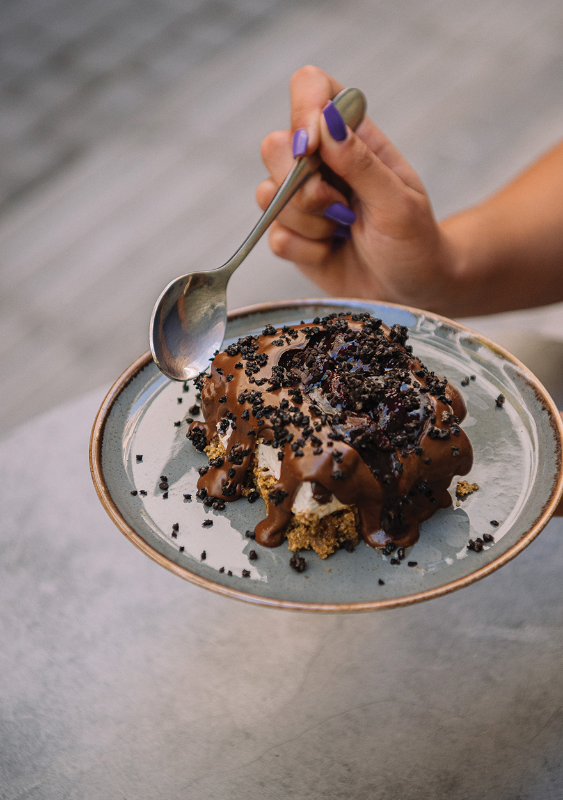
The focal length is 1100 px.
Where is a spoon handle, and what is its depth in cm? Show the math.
Position in the image: (298, 176)
Opposite edges: (226, 272), (360, 91)
Span in pixels = √((360 - 226)² + (272 - 91)²) = 225 px
True span ≈ 9.9 cm
Distance = focal length × true span / span in pixels = 1100 × 9.9 / 225 = 48.4 cm
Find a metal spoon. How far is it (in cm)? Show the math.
Position in the image: (206, 290)
Opposite edges: (158, 367), (358, 89)
Span in pixels = √((358 - 158)² + (367 - 89)²) = 342 px
True span ≈ 14.4 cm
Distance = focal length × true span / span in pixels = 1100 × 14.4 / 342 = 46.3 cm
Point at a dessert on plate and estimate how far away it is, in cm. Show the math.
Position in the image: (331, 433)
Opposite edges: (202, 402), (471, 465)
Span in pixels = √((471 - 202)² + (465 - 402)²) = 276 px
True span ≈ 10.4 cm
Distance = focal length × true span / span in pixels = 1100 × 10.4 / 276 = 41.4 cm
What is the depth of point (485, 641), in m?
0.478
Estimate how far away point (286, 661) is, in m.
0.476
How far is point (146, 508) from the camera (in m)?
0.414
